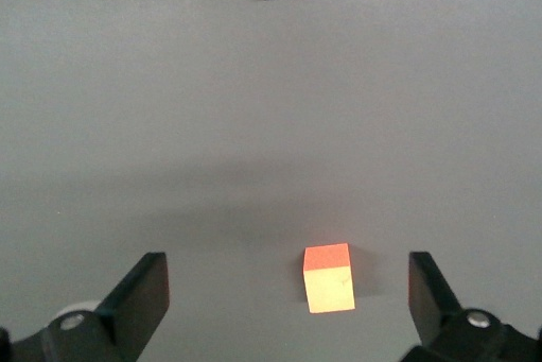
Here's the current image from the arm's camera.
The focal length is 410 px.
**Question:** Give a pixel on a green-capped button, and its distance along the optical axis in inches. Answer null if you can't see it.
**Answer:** null

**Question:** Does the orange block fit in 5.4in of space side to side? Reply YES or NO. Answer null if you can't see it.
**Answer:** YES

